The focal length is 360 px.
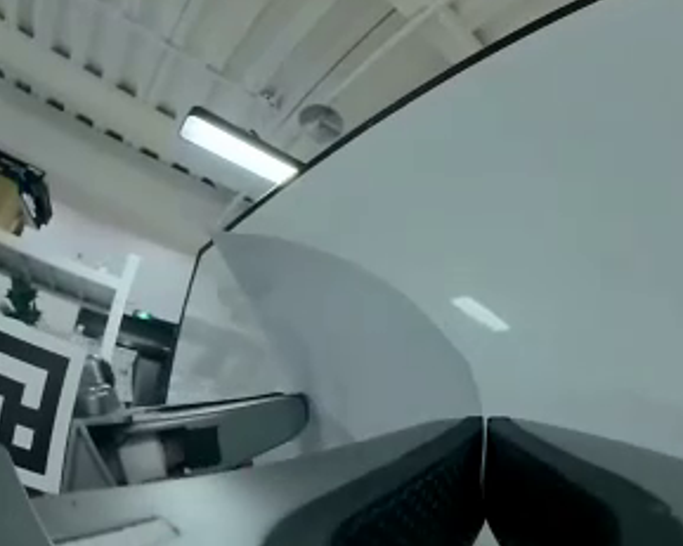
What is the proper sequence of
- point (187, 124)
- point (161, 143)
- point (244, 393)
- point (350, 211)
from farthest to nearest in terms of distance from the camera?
point (161, 143) > point (187, 124) > point (244, 393) > point (350, 211)

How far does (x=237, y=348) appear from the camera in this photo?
0.557 meters

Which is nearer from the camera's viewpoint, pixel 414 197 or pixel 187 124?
pixel 414 197

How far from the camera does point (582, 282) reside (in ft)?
0.627

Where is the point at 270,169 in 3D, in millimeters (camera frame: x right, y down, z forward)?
(-352, -486, 1757)

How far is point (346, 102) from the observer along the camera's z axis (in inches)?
72.77

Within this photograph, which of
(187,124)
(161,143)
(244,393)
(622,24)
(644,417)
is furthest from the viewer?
(161,143)

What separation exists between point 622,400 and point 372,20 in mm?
1720

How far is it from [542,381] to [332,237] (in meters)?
0.306

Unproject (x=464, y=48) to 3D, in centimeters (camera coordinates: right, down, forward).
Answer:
(45.0, -94.8, 127.4)

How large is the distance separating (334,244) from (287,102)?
174.8cm

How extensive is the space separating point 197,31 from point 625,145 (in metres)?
1.994

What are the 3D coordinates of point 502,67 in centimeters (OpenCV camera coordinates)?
(15.7, -22.4, 31.9)

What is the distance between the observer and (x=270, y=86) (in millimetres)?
1835

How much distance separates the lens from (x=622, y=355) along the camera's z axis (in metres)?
0.159

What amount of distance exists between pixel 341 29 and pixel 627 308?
1.732m

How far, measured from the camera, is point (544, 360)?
198 mm

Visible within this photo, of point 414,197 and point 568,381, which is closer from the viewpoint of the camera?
point 568,381

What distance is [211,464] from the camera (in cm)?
18.2

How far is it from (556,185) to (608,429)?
0.177 meters

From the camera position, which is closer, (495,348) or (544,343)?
(544,343)

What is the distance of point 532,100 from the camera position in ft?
0.889

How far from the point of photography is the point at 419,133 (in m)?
0.386
